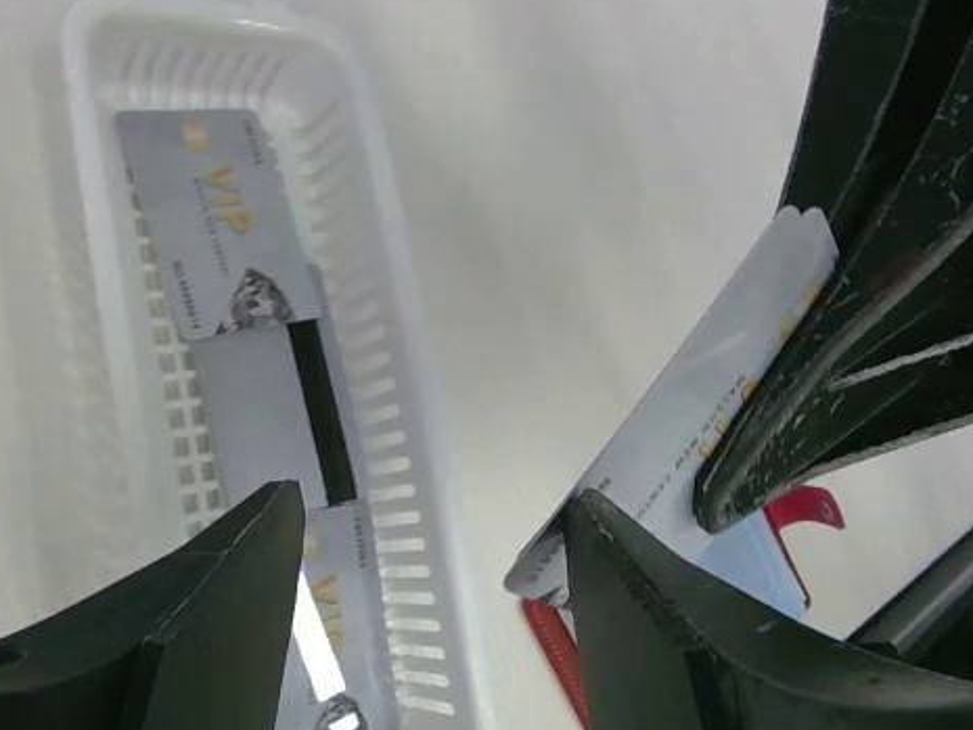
Operator: For someone facing the lens head-on, which arm, left or right, would have to reach across their body to touch the long white slotted tray at (141, 49)?
Robot: left
Operator: In a sideways sweep starting at the far left edge of the camera view, does the gripper line up with the grey credit card at (210, 193) before or after its current spot?
Robot: before
Operator: Hit the grey credit card at (210, 193) from its left side, as seen in the image: would it move toward the picture's middle?
Robot: yes
